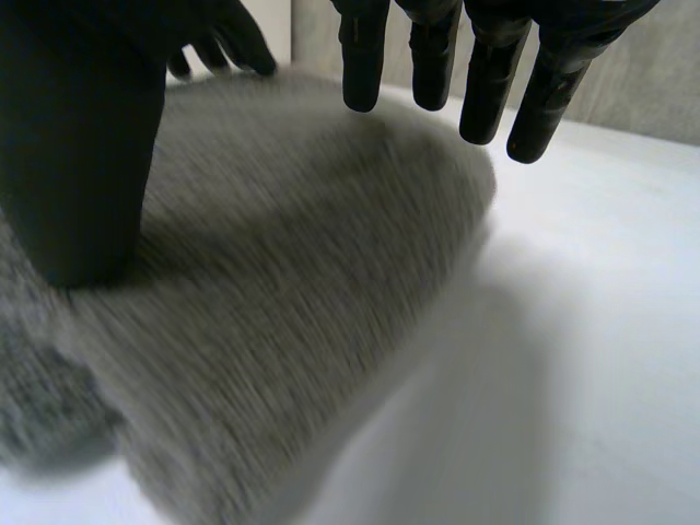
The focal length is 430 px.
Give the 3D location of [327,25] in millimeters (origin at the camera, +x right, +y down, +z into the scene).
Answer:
(-35, -434, 797)

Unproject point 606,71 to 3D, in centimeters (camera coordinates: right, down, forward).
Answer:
(33.1, -23.8, 54.3)

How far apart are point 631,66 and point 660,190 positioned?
20.6 cm

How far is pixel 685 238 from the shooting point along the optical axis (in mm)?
344

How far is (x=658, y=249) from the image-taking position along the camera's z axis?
331 millimetres

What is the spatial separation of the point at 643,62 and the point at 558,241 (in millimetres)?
345

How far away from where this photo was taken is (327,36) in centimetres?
80.6

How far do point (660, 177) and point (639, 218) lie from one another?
0.355ft

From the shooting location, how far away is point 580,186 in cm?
42.5

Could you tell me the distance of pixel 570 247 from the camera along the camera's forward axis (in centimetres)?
33.0

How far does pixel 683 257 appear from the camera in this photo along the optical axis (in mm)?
322

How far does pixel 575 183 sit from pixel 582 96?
21.6 centimetres

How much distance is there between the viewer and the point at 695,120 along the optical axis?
0.504m

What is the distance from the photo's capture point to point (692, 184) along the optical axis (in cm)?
43.1

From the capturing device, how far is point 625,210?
38.6 cm

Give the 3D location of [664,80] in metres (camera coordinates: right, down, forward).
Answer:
(0.380, -0.213, 0.509)
